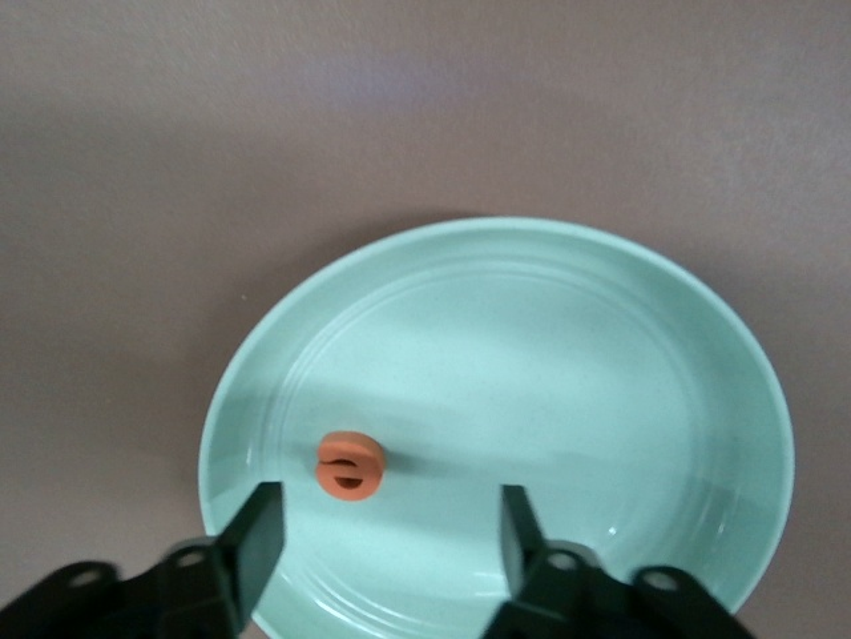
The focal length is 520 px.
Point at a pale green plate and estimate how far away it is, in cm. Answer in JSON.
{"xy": [545, 356], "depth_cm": 17.9}
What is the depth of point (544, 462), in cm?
19.3
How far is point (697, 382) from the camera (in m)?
0.175
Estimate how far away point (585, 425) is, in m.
0.188
